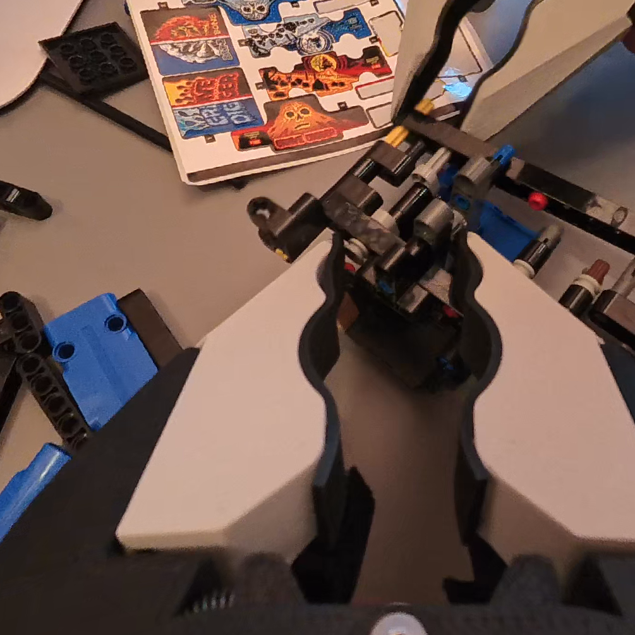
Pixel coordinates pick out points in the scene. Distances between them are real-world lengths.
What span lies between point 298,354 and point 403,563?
96 millimetres

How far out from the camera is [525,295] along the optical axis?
0.327 ft

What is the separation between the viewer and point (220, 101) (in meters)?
0.213

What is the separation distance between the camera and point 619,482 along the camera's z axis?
6.4 centimetres

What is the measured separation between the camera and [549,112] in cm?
20.9

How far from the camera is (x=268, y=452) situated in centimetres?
7.6

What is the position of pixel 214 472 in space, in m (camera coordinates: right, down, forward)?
(-0.013, 0.021, 0.075)

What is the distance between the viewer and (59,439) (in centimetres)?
17.5

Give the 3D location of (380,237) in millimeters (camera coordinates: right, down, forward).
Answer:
(18, -22, 134)

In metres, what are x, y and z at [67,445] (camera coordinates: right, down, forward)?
(-0.071, 0.037, 0.167)

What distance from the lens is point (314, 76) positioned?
0.219m

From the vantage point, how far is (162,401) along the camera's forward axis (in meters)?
0.088

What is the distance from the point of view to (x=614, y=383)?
0.078 meters
